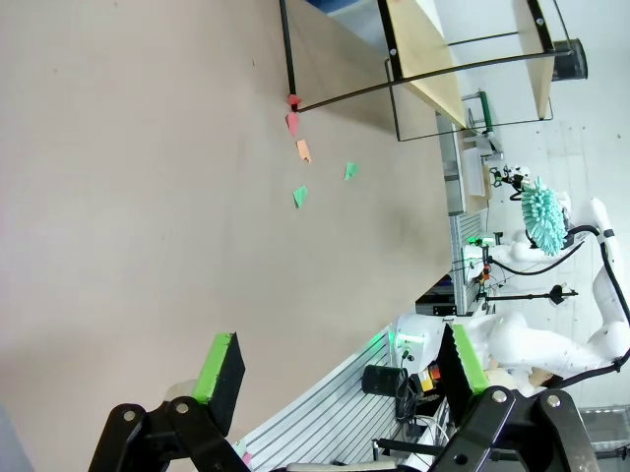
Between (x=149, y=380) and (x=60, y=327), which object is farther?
(x=149, y=380)

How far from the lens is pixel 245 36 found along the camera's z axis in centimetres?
39.1

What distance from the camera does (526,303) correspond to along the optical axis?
3062mm

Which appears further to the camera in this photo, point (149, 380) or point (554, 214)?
point (554, 214)

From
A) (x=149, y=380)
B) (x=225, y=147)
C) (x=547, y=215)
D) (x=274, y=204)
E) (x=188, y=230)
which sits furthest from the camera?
(x=547, y=215)

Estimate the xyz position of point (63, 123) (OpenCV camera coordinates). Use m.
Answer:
(-0.195, -0.092, 0.217)

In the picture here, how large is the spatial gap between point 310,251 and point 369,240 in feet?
0.609

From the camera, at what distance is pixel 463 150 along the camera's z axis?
2082mm

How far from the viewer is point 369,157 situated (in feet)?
2.143

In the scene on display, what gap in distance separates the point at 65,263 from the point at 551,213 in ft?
2.542

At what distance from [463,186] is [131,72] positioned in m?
1.977

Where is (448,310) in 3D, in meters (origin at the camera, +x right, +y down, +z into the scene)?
(0.837, 0.434, 2.108)

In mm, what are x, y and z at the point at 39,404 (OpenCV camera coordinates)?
(-203, 121, 186)

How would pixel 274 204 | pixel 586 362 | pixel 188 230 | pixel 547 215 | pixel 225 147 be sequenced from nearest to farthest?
pixel 188 230
pixel 225 147
pixel 274 204
pixel 547 215
pixel 586 362

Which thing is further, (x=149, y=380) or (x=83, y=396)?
(x=149, y=380)

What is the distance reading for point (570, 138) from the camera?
2589 millimetres

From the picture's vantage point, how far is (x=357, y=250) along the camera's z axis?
1.948ft

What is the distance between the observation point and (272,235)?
0.419 m

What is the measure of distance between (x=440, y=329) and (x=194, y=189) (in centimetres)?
87.3

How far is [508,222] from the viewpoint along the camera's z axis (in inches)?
118.63

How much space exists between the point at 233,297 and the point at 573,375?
38.73 inches

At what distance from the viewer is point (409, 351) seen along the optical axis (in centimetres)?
101.2

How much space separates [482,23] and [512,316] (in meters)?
2.541
